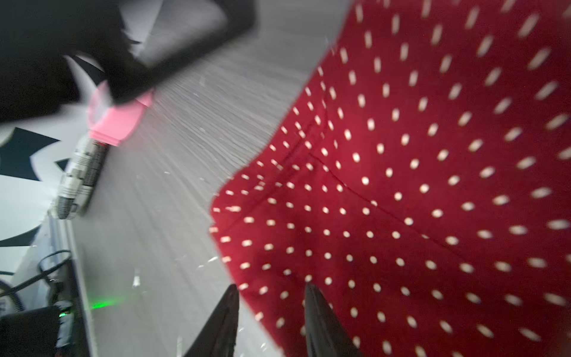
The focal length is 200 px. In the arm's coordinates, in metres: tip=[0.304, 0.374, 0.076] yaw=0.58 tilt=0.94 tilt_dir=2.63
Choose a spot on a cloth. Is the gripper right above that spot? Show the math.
Cloth: at (401, 198)
Where the gripper would land: (302, 284)
Error right in the picture ≈ 0.061 m
Error up in the picture ≈ 0.045 m
Picture right, in the arm's axes = (cos(yaw), sin(yaw)) = (cos(0.58), sin(0.58)) = (0.836, 0.548)
Picture up, in the arm's axes = (-sin(yaw), cos(yaw)) = (-0.548, 0.836)
Move = error right · picture right + error up · picture up = 0.061 · (0.836, 0.548) + 0.045 · (-0.548, 0.836) = (0.026, 0.071) m
New position = tip + move = (0.304, 0.374) + (0.026, 0.071) = (0.330, 0.445) m
Distance to move = √(0.026² + 0.071²) = 0.076 m
Lined up (within 0.02 m)? 0.076 ≥ 0.02, so no
